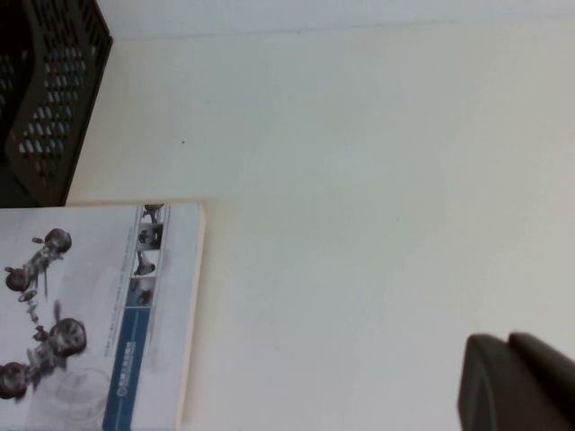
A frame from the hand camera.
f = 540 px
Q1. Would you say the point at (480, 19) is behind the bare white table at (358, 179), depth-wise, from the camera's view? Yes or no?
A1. yes

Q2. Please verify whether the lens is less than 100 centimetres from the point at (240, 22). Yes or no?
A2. yes

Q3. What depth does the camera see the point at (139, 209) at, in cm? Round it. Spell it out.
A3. forty-eight centimetres

